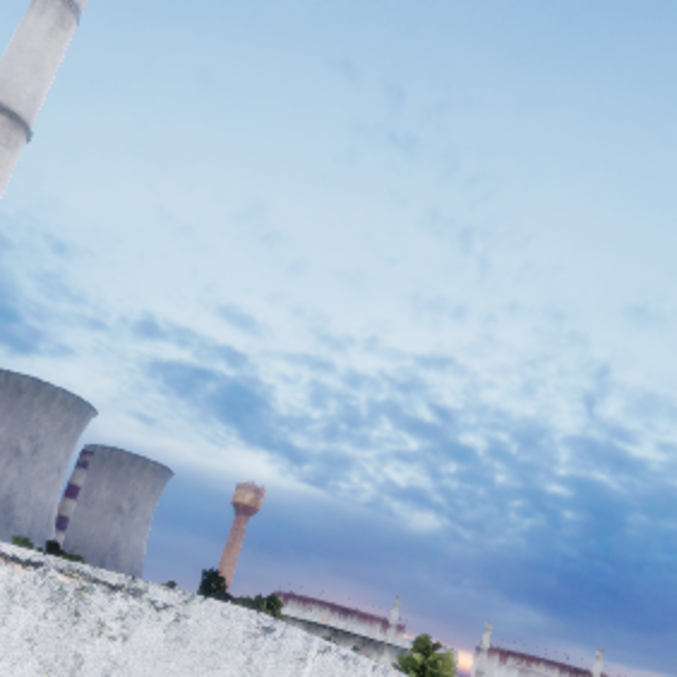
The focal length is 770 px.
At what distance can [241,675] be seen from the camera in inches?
327

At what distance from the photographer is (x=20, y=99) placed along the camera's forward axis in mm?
32203

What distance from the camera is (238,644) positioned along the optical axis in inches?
333

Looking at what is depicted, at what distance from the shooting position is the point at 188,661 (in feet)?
27.7

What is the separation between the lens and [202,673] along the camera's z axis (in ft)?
27.5

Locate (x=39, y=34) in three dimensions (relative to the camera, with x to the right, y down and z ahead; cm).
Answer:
(-1242, -1232, 3328)

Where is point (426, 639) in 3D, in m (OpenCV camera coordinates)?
(4.49, 15.70, 38.17)

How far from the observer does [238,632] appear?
851 cm

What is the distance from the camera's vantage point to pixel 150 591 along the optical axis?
8872 millimetres

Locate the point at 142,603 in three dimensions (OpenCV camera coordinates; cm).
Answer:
(-232, 319, 882)

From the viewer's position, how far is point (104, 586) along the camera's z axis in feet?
29.5

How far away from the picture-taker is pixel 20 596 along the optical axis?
9080mm
